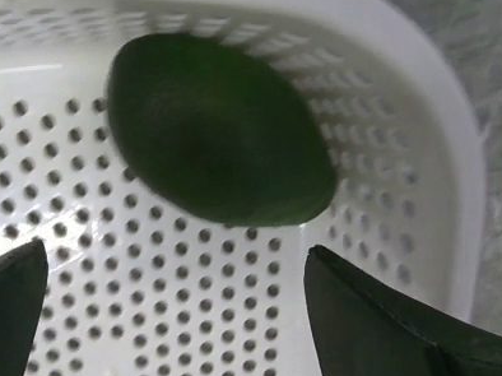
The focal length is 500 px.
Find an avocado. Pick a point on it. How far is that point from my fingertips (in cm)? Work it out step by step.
Where the fingertips would meet: pixel (171, 257), depth ≈ 14.9 cm
Avocado: pixel (212, 128), depth ≈ 15.7 cm
Ahead = object depth - fingertip depth = 15.7 - 14.9 = 0.8 cm
Right of the fingertips ≈ 1.2 cm
Down from the fingertips ≈ -3.9 cm
Straight-line distance = √(ahead² + right² + down²) = √(0.8² + 1.2² + (-3.9)²) = 4.2 cm
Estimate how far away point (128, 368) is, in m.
0.247
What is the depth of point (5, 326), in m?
0.117
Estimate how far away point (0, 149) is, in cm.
20.8
